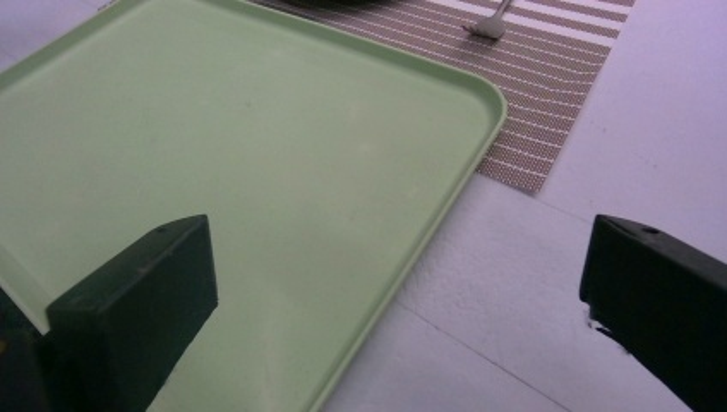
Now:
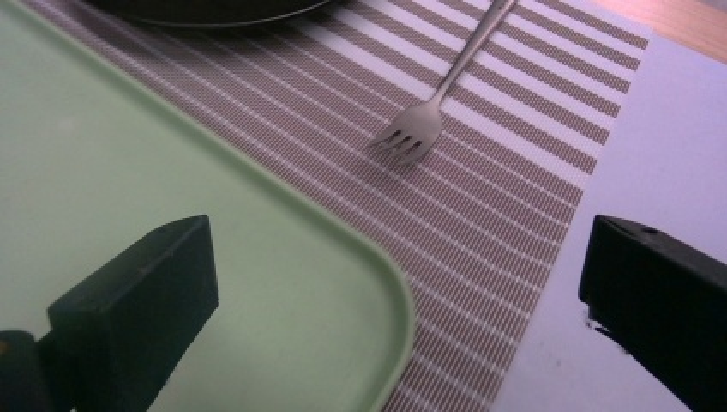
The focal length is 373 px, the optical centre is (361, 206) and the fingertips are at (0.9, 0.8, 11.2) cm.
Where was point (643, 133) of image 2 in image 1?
[655, 11]
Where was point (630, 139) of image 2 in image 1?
[645, 16]
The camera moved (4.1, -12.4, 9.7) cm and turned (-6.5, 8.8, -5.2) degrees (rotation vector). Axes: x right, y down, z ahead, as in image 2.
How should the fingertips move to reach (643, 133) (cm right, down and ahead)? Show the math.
Match in image 1: (655, 11)
Lens distortion: small
Without the rotation = (655, 11) rotated by (6.5, -8.8, 5.2) degrees = (602, 3)
Shift in y = 3 − 133 = -130 px
Pixels from centre = 3 − 206 = -203 px
Depth = (focal length × move down − pixels from centre × move ahead) / shift = (373 × (-12.4) − (-203) × 9.7) / (-130) = (-4625.2 − (-1969.1)) / (-130) = -2656.1 / (-130) = 20.4 cm
Right of the camera ≈ 15.6 cm
Down from the camera ≈ -4.1 cm
Offset = (right, down, depth) − fingertips = (15.6, -4.1, 20.4) − (0.9, 0.8, 11.2) = (14.7, -4.9, 9.2) cm
Between the fingers? no
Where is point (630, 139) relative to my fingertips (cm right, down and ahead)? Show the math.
Match in image 1: (645, 16)
Lens distortion: small
Without the rotation = (645, 16) rotated by (6.5, -8.8, 5.2) degrees = (593, 6)
Shift in y = 6 − 139 = -133 px
Pixels from centre = 6 − 206 = -200 px
Depth = (focal length × move down − pixels from centre × move ahead) / shift = (373 × (-12.4) − (-200) × 9.7) / (-133) = (-4625.2 − (-1940)) / (-133) = -2685.2 / (-133) = 20.2 cm
Right of the camera ≈ 14.7 cm
Down from the camera ≈ -3.7 cm
Offset = (right, down, depth) − fingertips = (14.7, -3.7, 20.2) − (0.9, 0.8, 11.2) = (13.8, -4.5, 9.0) cm
Between the fingers? no
